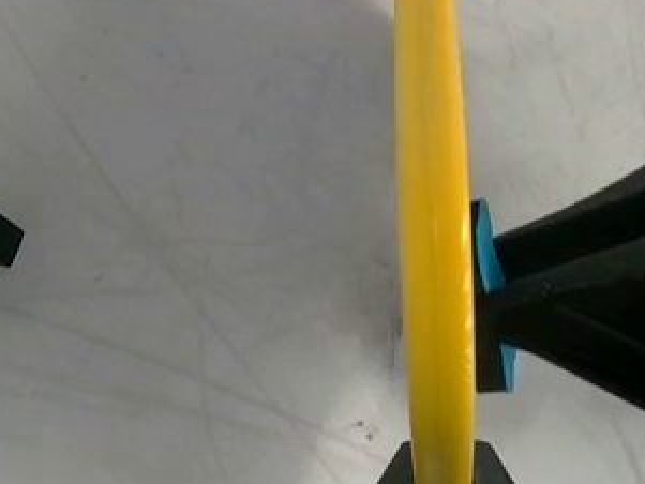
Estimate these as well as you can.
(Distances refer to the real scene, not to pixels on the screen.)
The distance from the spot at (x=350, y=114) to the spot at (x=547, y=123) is 4.7 in.
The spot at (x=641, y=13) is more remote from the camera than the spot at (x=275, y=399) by 7.2 in.
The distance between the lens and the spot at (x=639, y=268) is 10.0 in.
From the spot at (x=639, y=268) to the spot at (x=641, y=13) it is 11.9 in.
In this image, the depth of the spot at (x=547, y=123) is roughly 17.2 in.
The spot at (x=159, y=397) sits 11.9 in from the camera.
